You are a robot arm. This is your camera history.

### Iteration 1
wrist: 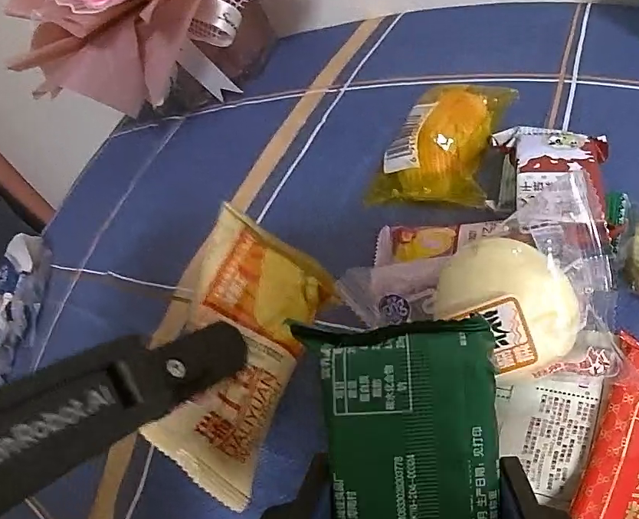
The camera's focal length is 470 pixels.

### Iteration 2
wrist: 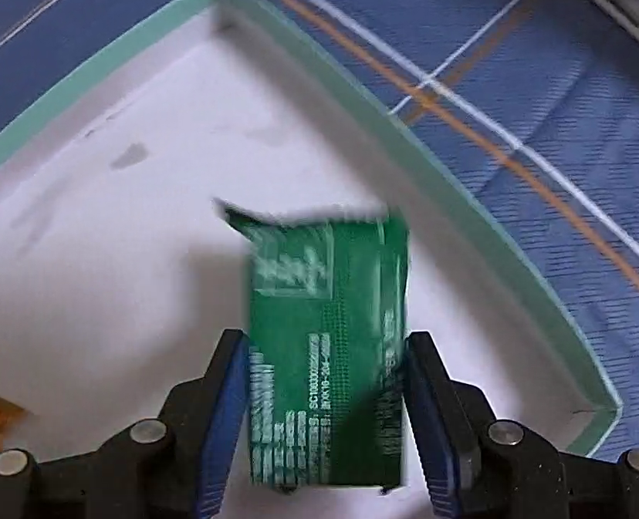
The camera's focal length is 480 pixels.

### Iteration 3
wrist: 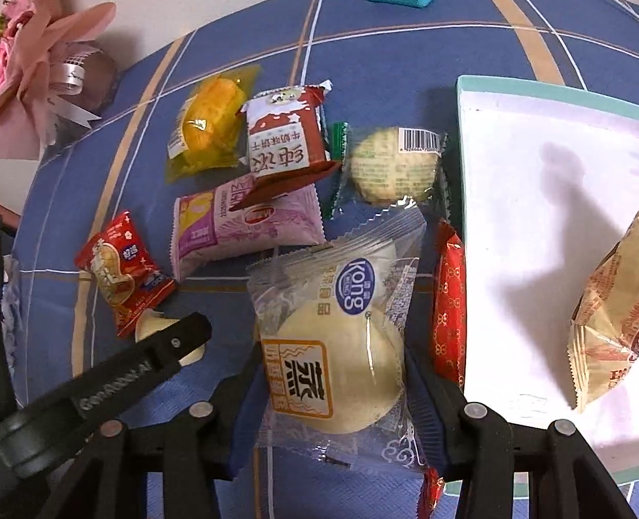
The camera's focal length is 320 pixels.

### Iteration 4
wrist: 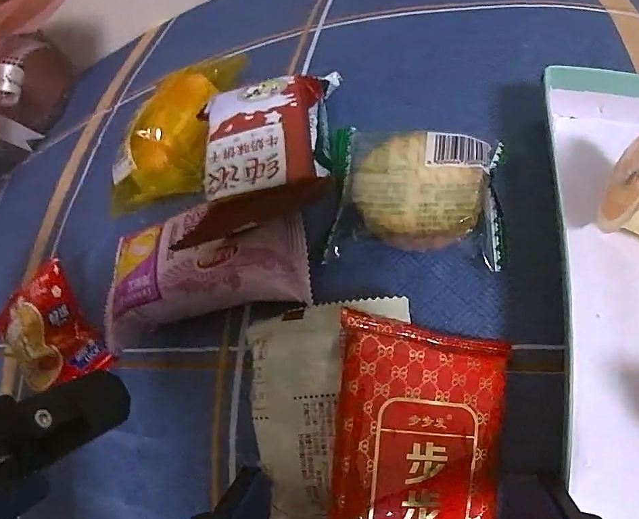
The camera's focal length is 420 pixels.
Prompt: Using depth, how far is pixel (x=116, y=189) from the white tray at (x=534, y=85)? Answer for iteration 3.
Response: 15.2 inches

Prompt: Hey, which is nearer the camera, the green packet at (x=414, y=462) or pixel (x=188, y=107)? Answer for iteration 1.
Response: the green packet at (x=414, y=462)

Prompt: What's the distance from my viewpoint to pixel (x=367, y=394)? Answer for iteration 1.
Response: 4.1 inches

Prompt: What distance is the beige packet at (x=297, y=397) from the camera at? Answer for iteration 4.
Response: 5.3 inches

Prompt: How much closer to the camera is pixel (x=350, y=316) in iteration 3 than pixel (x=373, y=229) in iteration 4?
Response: 2.2 inches

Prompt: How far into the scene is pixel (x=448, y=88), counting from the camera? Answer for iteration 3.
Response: 7.5 inches

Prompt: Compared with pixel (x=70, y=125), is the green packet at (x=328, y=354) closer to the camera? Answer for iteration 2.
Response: yes

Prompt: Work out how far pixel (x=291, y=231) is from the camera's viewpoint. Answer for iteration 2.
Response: 4.4 inches

